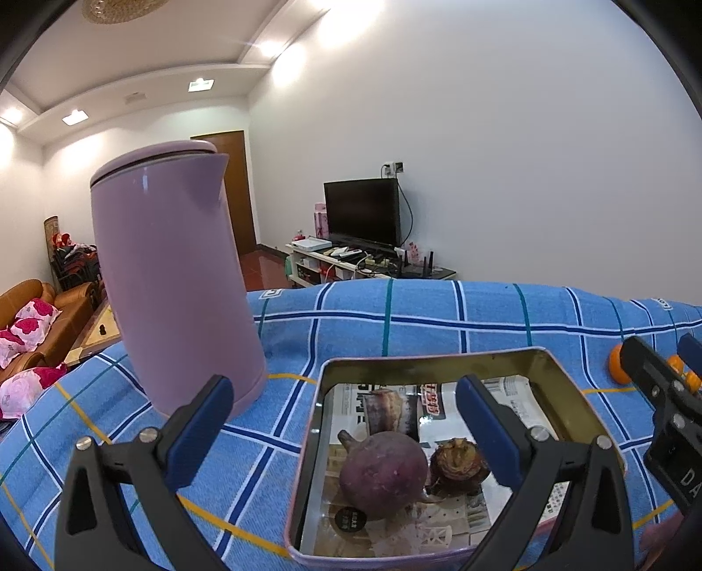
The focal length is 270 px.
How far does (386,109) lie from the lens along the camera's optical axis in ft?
4.86

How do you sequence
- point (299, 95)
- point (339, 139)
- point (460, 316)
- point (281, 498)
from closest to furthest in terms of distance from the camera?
point (281, 498)
point (460, 316)
point (339, 139)
point (299, 95)

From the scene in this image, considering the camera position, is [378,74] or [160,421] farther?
[378,74]

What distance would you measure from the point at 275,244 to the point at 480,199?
2988mm

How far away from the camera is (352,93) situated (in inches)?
65.28

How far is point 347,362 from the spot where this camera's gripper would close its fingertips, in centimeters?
7.9

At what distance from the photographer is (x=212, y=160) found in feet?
0.51

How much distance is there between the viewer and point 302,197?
8.916ft

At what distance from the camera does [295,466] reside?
16.5cm

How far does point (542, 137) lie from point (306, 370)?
1.38m

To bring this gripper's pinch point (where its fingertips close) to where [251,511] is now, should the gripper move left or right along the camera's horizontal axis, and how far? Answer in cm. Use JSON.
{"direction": "left", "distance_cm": 6.0}

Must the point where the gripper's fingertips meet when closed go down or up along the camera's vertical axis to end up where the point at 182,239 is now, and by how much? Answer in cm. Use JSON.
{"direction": "up", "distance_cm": 7.7}

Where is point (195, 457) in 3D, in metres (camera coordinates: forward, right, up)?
(0.068, -0.049, -0.052)

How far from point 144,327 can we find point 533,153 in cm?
145.4

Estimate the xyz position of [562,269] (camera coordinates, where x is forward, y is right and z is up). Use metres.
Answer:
(0.955, 1.034, 0.147)

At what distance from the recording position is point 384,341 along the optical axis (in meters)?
0.26

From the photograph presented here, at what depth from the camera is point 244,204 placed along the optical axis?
3.94 meters

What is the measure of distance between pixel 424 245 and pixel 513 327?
1485mm

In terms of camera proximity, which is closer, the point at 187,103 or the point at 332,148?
the point at 332,148

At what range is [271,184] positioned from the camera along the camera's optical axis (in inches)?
129.24

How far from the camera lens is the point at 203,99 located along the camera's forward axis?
2925mm

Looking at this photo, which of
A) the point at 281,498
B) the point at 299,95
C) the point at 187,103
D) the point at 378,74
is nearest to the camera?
the point at 281,498

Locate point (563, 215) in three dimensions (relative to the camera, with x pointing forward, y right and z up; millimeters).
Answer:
(877, 1004, 392)

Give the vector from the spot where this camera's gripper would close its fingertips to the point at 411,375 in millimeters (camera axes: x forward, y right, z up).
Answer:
(82, 56, -27)

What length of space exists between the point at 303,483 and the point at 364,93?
219.4 cm

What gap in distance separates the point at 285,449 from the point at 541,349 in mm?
233
